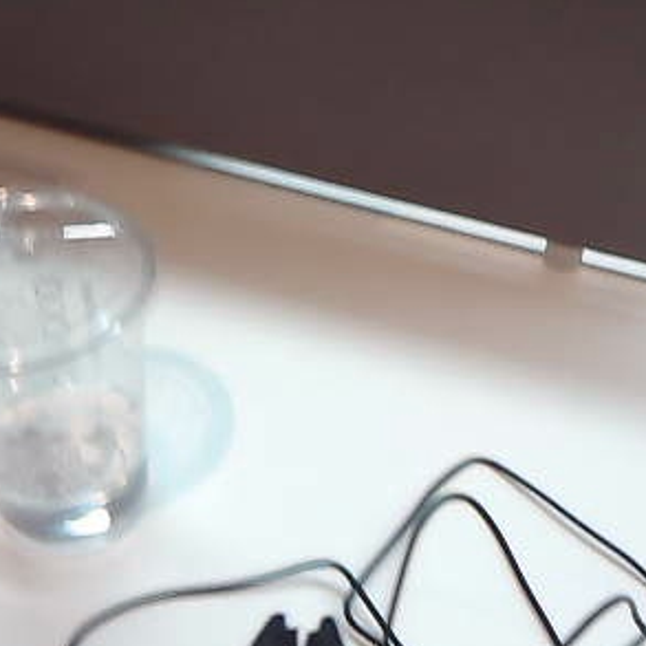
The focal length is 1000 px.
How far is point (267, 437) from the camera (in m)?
0.506
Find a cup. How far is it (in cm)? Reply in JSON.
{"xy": [23, 289], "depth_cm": 36.8}
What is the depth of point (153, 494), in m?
0.477
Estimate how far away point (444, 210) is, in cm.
60.3
